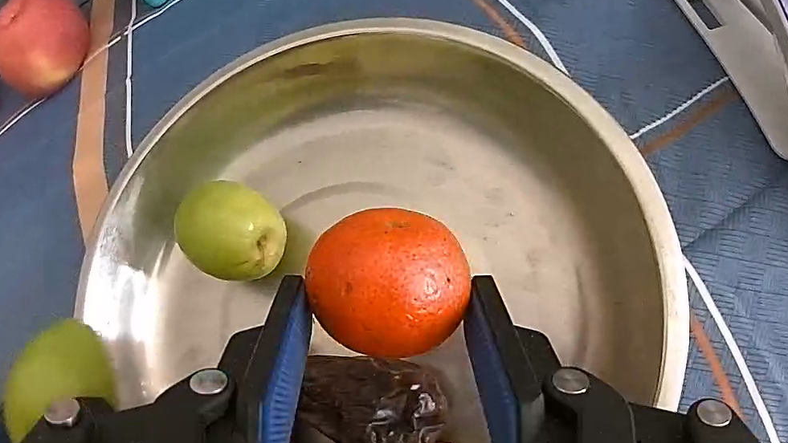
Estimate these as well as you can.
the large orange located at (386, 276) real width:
0.038 m
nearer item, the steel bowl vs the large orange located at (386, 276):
the large orange
